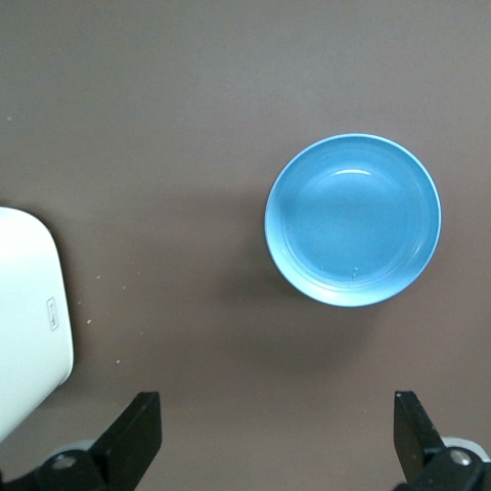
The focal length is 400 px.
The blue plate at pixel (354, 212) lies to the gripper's right.
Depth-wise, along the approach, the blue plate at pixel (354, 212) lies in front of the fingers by 0.307 metres.
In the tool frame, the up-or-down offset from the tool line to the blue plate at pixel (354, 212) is 0.079 metres up.
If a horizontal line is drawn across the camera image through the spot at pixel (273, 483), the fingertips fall above it.
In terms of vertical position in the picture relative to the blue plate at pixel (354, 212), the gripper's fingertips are further down.
